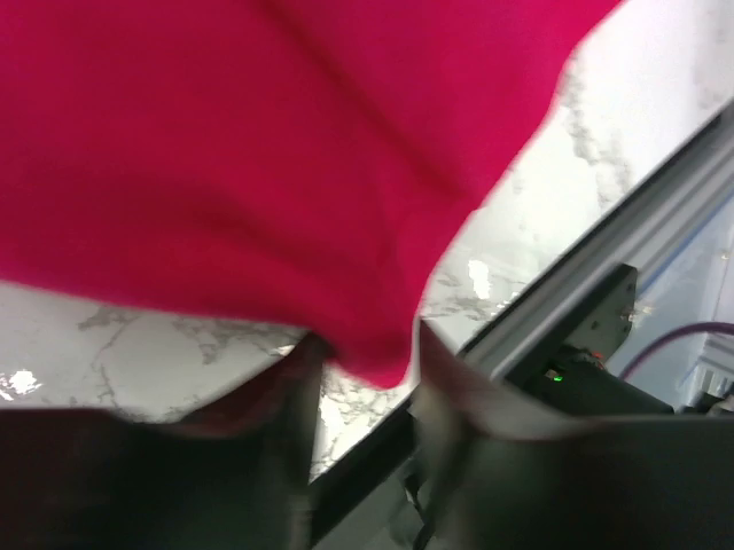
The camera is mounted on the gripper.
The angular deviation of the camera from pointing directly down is 43 deg.
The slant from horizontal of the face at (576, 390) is 86 deg.
